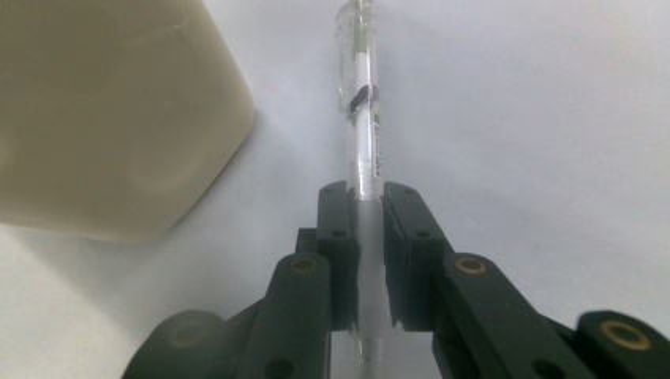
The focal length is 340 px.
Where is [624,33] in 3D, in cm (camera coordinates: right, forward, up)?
(13.0, 15.2, 7.0)

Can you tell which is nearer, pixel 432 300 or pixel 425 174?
pixel 432 300

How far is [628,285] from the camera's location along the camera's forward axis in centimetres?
12.4

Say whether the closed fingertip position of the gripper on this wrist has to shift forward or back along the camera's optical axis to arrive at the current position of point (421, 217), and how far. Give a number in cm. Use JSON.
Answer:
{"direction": "back", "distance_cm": 2.8}

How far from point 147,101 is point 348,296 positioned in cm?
7.1

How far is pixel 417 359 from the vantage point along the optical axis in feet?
0.40

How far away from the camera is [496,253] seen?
13.0 cm

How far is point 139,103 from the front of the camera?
87 mm

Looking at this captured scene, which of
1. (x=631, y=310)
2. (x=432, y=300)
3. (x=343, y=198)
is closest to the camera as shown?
(x=432, y=300)

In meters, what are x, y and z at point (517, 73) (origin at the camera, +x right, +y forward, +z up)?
(0.081, 0.151, 0.052)

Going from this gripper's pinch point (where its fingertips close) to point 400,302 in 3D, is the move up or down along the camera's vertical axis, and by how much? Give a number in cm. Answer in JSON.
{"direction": "down", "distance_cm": 1.8}

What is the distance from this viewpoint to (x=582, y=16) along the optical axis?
0.511 feet

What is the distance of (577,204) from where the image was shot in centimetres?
13.3

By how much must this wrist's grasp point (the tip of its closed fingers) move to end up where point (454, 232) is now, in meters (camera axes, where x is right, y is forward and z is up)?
(0.038, 0.021, -0.008)

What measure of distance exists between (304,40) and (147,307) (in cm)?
13.6

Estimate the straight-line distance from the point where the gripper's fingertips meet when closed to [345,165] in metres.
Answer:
0.04

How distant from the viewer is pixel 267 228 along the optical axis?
14.0cm

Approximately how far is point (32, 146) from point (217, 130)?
0.06 meters

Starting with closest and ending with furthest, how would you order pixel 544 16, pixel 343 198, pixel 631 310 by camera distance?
pixel 343 198 < pixel 631 310 < pixel 544 16

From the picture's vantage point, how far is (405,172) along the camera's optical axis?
142mm

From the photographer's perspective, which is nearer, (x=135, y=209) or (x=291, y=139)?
(x=135, y=209)

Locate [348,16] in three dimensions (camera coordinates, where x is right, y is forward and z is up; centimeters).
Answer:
(0.6, 12.6, 6.4)

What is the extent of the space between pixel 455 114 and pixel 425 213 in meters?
0.08

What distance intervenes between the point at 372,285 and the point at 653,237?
11.7cm

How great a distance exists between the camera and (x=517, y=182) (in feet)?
0.45

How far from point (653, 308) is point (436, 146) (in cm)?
9.5
